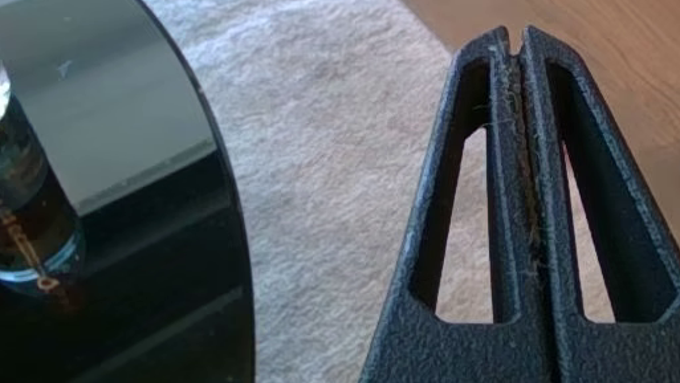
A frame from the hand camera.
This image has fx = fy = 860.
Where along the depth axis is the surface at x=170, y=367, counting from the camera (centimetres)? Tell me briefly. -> That's 40.3 cm.
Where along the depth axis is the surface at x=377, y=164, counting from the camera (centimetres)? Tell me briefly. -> That's 103.7 cm.
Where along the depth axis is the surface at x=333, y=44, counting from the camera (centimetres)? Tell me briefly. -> That's 116.9 cm.
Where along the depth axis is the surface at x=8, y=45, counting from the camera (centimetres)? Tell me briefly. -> That's 53.1 cm.
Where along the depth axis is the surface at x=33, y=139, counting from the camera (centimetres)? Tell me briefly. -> That's 48.8 cm.
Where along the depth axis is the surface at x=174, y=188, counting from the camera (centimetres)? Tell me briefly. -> That's 46.1 cm.
